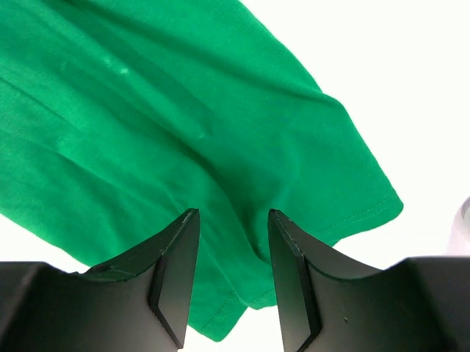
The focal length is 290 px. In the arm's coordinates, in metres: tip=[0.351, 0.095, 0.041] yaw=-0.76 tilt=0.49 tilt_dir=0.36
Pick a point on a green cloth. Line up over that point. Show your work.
Green cloth: at (149, 110)
Spot straight below the gripper: (221, 188)
Gap right in the image ~ -0.036 m
Gap up in the image ~ 0.051 m
Image right, in the arm's axes = (cos(yaw), sin(yaw)) = (cos(-0.76), sin(-0.76)) = (0.725, -0.689)
Image up, in the arm's axes = (-sin(yaw), cos(yaw)) = (0.689, 0.725)
Move = gap right * image right + gap up * image up = -0.036 * (0.725, -0.689) + 0.051 * (0.689, 0.725) = (0.009, 0.062) m
New position = tip + move = (0.351, 0.095) + (0.009, 0.062) = (0.360, 0.157) m
Distance to move = sqrt(0.009**2 + 0.062**2) = 0.063 m
Lined up before moving (within 0.02 m)? 0.063 >= 0.02, so no
